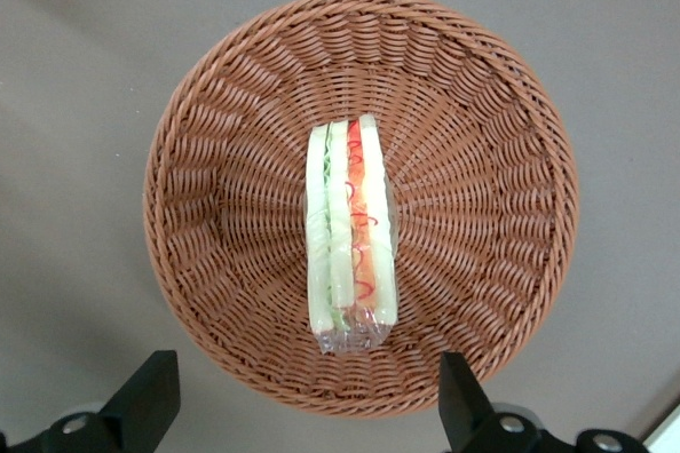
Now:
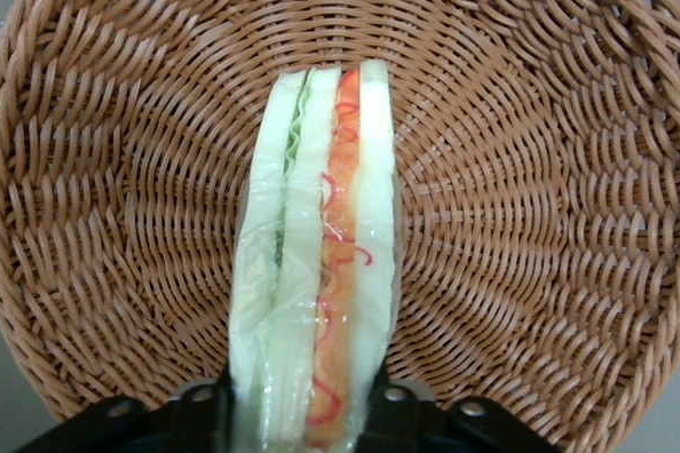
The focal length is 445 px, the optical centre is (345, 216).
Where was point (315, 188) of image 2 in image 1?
[343, 189]
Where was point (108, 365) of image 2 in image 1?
[222, 315]
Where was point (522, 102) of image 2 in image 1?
[461, 128]
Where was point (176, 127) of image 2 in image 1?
[251, 164]
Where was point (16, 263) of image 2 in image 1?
[170, 253]
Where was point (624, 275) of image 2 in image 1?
[532, 226]
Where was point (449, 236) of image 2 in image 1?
[425, 214]
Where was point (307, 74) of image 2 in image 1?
[328, 126]
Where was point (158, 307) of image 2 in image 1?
[245, 279]
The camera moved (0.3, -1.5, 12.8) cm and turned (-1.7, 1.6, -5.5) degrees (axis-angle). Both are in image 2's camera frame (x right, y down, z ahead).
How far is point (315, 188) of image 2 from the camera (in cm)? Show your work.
Same point in image 1: (343, 189)
Lens distortion: small
Without the rotation = (343, 189) rotated by (1.7, -1.6, 5.5) degrees = (334, 175)
Shift in x = 334 - 315 = 19 px
Pixels from centre = 334 - 345 = -11 px
Depth = (focal length * move right - pixels from centre * move ahead) / shift = (445 * 0.3 - (-11) * 12.8) / 19 = (133.5 - (-140.8)) / 19 = 274.3 / 19 = 14.4 cm
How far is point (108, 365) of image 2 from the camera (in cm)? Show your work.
Same point in image 1: (222, 315)
Lens distortion: small
Without the rotation = (222, 315) rotated by (1.7, -1.6, 5.5) degrees = (201, 289)
Shift in x = 201 - 108 = 93 px
Pixels from centre = 201 - 345 = -144 px
Depth = (focal length * move right - pixels from centre * move ahead) / shift = (445 * 0.3 - (-144) * 12.8) / 93 = (133.5 - (-1843.2)) / 93 = 1976.7 / 93 = 21.3 cm
